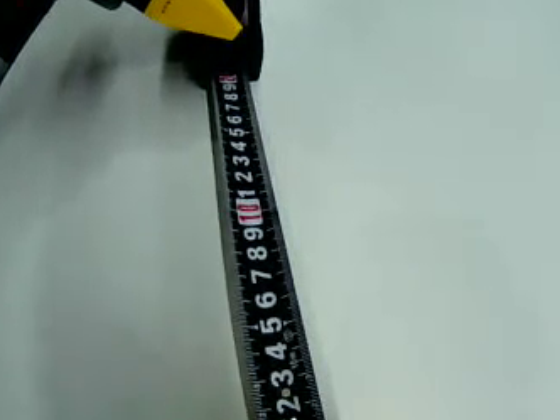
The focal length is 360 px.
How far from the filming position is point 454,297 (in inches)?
5.58

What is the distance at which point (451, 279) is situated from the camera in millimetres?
146

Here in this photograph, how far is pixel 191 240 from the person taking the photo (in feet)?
0.519

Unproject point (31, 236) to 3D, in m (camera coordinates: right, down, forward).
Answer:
(-0.137, 0.009, 0.163)

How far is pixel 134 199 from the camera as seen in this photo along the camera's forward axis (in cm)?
17.1

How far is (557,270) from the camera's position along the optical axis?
0.147 m

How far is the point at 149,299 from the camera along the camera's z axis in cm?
14.4

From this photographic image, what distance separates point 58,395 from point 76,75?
23.4 centimetres

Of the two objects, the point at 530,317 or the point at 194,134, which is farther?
the point at 194,134

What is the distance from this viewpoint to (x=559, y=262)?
0.150 m

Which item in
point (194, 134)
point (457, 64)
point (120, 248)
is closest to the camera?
point (120, 248)

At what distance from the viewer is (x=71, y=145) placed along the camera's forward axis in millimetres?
196

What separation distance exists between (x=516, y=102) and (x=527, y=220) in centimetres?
11.0

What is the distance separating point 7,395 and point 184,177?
0.144 meters

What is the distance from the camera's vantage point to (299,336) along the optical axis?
0.396 ft

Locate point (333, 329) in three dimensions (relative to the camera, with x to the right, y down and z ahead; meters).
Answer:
(0.021, 0.048, 0.136)

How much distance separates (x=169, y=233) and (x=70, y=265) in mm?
55

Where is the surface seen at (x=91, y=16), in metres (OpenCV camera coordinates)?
(-0.196, -0.216, 0.302)

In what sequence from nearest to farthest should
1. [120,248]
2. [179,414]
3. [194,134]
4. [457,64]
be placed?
[179,414]
[120,248]
[194,134]
[457,64]

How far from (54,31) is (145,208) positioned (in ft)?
0.985

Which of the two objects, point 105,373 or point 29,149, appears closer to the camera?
point 105,373

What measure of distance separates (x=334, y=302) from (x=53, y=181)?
0.565 feet

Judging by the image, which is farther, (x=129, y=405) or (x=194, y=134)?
(x=194, y=134)
